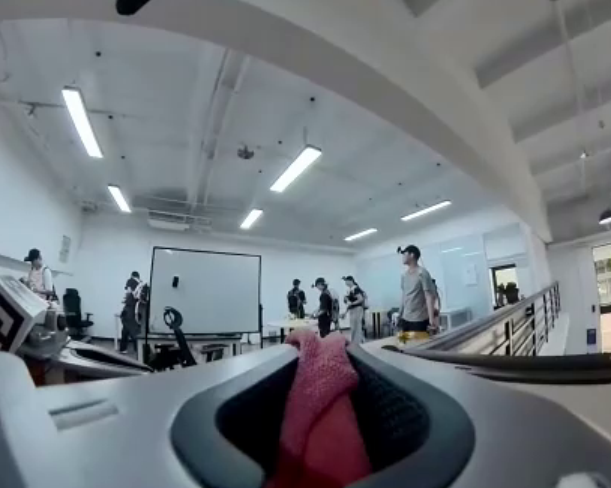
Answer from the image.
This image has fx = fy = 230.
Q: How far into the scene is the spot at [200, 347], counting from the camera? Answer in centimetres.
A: 228.5 centimetres
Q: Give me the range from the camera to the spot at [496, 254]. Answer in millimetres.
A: 4203 millimetres
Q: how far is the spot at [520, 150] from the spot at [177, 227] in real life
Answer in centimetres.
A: 761.3 centimetres
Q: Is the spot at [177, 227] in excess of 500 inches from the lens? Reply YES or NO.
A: NO
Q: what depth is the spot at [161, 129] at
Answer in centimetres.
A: 292.6 centimetres
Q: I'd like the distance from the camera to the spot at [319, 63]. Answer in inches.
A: 32.3 inches
